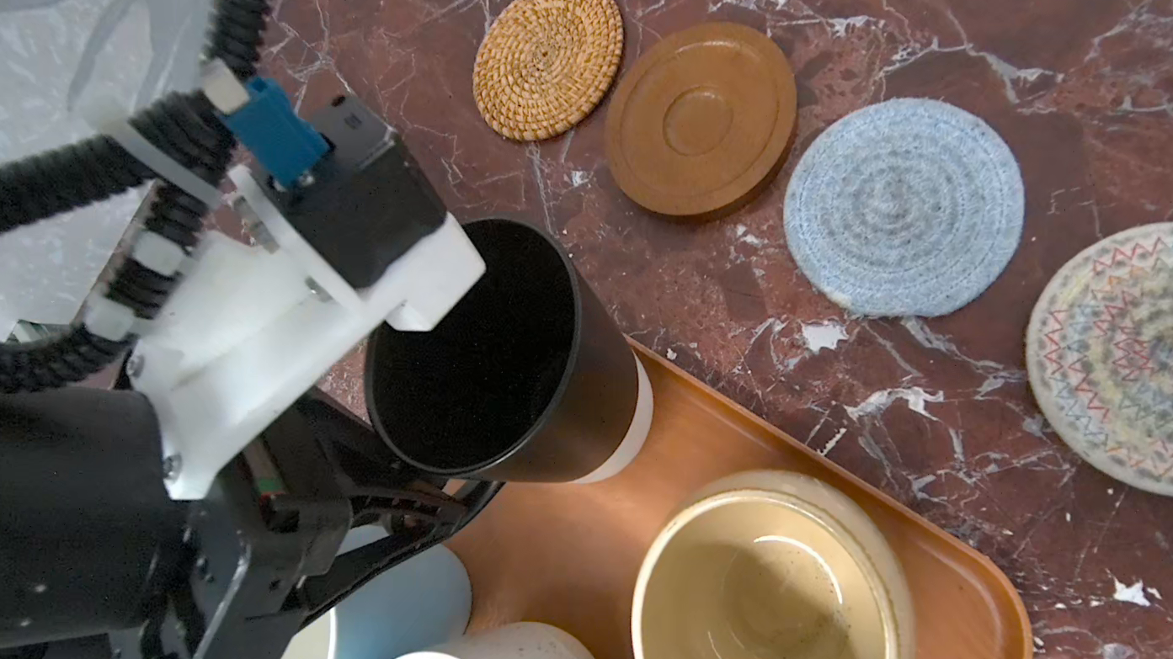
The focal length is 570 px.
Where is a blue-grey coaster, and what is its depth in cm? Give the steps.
Position in the image: (906, 198)
Edges: (904, 98), (904, 315)
Apparent size = 315 - 98 = 217 px
Actual size: about 10.5 cm
Distance = focal length * actual size / apparent size = 570 * 10.5 / 217 = 27.6 cm
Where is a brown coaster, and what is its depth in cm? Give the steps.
Position in the image: (703, 103)
Edges: (701, 24), (701, 214)
Apparent size = 214 - 24 = 190 px
Actual size: about 10.8 cm
Distance = focal length * actual size / apparent size = 570 * 10.8 / 190 = 32.4 cm
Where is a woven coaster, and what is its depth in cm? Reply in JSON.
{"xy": [552, 47], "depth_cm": 36.7}
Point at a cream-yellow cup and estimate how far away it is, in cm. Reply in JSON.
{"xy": [771, 594], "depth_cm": 26.4}
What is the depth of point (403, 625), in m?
0.254
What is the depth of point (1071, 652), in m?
0.230
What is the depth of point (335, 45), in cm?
44.4
